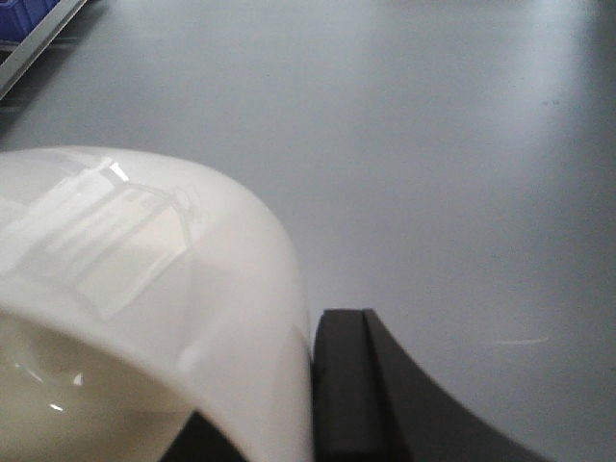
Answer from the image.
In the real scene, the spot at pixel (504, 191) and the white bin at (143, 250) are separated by 1.43 m, point to point.
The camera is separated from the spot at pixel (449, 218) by 1.35 m.
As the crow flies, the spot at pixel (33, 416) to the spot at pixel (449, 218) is 1.30 m.
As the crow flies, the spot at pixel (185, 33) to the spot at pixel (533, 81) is 1.53 m.
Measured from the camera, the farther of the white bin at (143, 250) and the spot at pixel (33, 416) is the spot at pixel (33, 416).
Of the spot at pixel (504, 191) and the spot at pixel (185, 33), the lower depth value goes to the spot at pixel (504, 191).
